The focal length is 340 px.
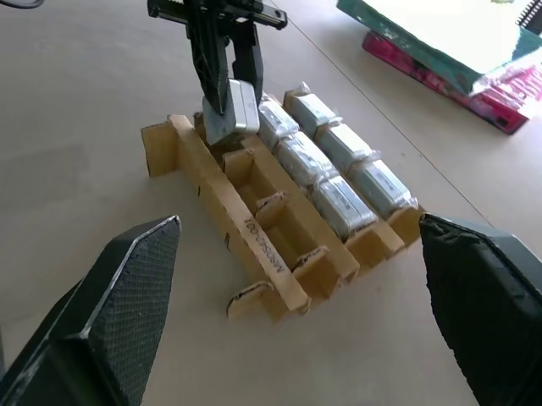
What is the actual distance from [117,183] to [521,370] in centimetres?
27.3

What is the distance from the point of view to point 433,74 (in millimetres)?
421

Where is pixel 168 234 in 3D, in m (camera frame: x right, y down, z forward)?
(-0.028, 0.009, 0.094)

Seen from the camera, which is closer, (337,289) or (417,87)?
(337,289)

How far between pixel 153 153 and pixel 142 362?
0.704 feet

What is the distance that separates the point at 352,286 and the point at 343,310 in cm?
2.3

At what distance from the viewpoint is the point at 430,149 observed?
1.229 ft

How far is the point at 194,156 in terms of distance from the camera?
0.831 feet

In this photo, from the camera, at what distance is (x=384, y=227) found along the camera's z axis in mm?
248

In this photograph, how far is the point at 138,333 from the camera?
7.0 centimetres

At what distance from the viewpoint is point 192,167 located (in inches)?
10.19

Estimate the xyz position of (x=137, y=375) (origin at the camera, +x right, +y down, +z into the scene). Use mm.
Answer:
(-27, 36, 69)

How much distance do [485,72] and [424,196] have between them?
0.177 m

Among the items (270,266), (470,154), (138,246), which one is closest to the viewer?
(138,246)

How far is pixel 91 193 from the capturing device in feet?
0.851

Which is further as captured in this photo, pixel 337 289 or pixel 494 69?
pixel 494 69

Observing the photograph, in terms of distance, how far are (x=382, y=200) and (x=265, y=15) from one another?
0.164 meters

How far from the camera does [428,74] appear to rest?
424 millimetres

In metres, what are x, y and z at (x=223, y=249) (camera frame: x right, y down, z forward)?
(-0.033, 0.036, 0.254)

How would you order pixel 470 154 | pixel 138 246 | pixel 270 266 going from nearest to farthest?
pixel 138 246, pixel 270 266, pixel 470 154

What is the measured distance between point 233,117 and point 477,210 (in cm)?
25.8

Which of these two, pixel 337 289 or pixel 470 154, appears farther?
pixel 470 154

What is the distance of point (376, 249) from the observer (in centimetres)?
24.5
